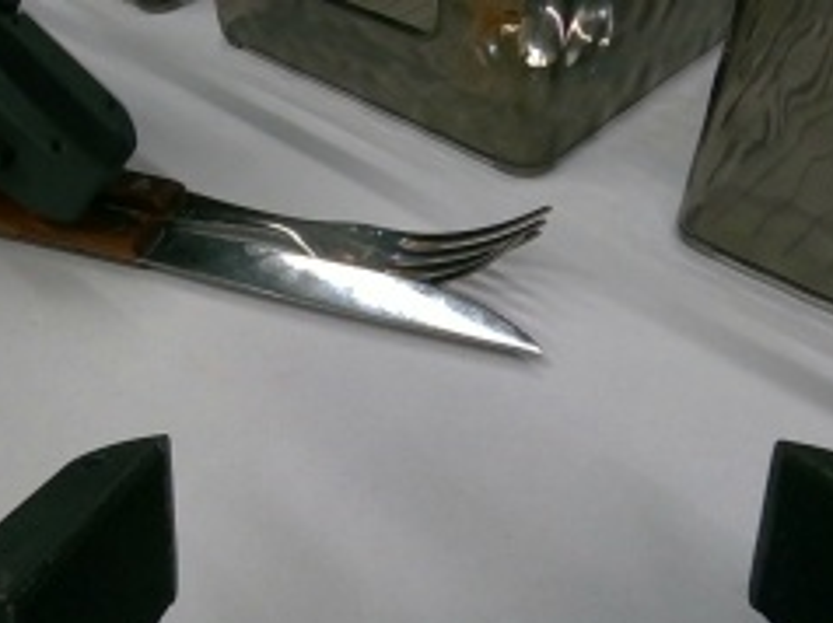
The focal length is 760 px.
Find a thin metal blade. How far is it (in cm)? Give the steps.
Pixel: (309, 281)
Edge pixels: (159, 245), (523, 333)
Size in the image = sqrt((523 - 159)^2 + (333 - 245)^2) = 374 px
Physical size: about 10.0 cm
Depth = focal length * physical size / size in the image = 760 * 10.0 / 374 = 20.3 cm
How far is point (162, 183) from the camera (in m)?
0.215
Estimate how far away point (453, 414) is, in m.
0.168
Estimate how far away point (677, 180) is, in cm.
21.8
